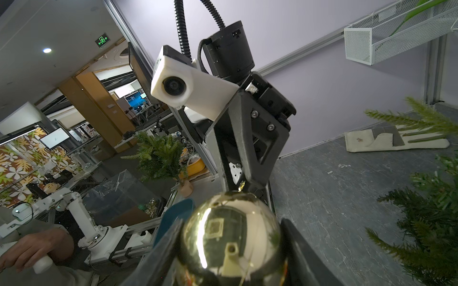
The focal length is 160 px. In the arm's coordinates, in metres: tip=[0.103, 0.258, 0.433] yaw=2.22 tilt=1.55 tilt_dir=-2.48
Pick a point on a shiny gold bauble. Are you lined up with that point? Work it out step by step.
Shiny gold bauble: at (231, 252)
Where the gripper would land if lowered straight down: (231, 230)
Offset right in the image ≈ 0.009 m
Offset up in the image ≈ -0.023 m
Image right, in the arm's axes = (cos(yaw), sin(yaw)) = (cos(2.22), sin(2.22)) = (-0.605, 0.797)
Image up, in the arm's axes = (-sin(yaw), cos(yaw)) = (-0.797, -0.605)
Move = offset right * image right + offset up * image up = 0.009 * (-0.605, 0.797) + (-0.023) * (-0.797, -0.605) = (0.013, 0.021) m
Target = tip + move = (0.103, 0.258) + (0.013, 0.021) = (0.116, 0.279) m
Distance to move = sqrt(0.013^2 + 0.021^2) = 0.025 m
Lined up (within 0.02 m)? 0.025 >= 0.02, so no
